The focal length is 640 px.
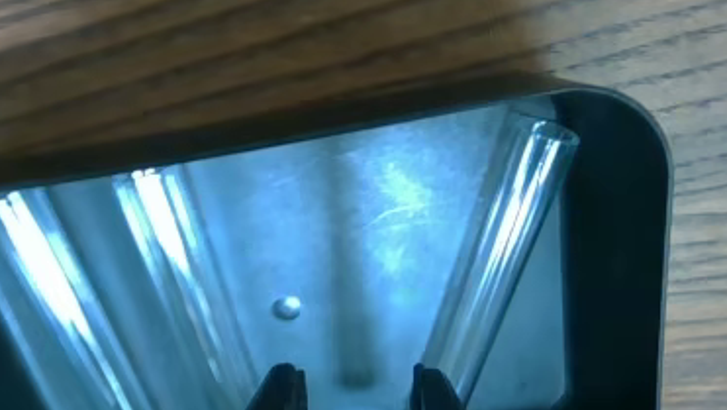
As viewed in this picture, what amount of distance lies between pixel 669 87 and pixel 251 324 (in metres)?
0.13

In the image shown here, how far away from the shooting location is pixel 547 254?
0.587 feet

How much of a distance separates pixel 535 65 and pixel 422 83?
0.095ft

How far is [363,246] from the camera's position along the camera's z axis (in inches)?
7.00

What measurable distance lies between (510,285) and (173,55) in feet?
0.36

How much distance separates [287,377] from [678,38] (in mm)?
132

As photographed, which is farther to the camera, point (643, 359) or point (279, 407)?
point (643, 359)

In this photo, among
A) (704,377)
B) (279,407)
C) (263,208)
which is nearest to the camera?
(279,407)

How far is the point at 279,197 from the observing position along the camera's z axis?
17.1cm

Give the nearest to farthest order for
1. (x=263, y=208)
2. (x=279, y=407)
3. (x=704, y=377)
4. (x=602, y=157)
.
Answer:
1. (x=279, y=407)
2. (x=602, y=157)
3. (x=263, y=208)
4. (x=704, y=377)

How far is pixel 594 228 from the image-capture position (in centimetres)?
16.2

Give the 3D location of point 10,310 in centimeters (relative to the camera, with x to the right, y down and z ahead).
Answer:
(-10.2, 3.1, 18.3)

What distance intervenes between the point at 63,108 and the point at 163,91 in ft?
0.09

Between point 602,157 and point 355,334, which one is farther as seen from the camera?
point 355,334

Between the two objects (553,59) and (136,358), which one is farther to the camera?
(136,358)

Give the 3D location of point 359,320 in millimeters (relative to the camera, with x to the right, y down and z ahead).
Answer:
(-1, 34, 188)

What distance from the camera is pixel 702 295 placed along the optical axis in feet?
0.63

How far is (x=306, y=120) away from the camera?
16.4 centimetres

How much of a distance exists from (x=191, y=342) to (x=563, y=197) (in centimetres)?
11.4

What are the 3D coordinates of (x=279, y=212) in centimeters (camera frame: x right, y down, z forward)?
(-2.3, 0.2, 17.3)

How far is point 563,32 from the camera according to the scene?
158mm

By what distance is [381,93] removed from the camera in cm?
16.2

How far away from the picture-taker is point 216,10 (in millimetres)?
153
